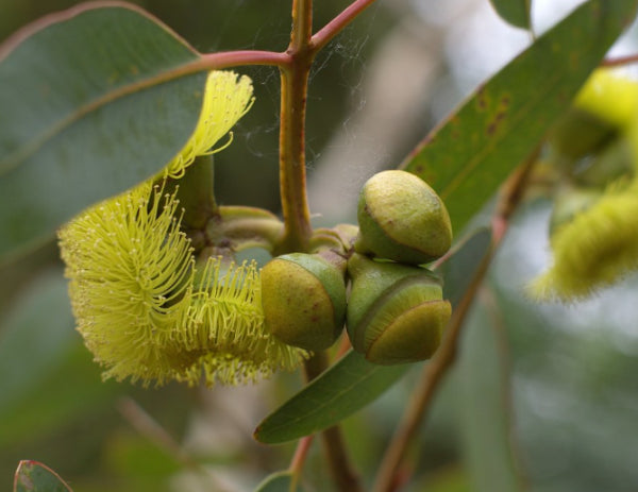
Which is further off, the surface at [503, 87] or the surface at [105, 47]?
surface at [503, 87]
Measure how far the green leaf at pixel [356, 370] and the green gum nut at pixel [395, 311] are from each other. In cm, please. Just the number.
2.6
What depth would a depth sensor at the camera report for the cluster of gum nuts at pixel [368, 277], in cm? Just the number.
22.1
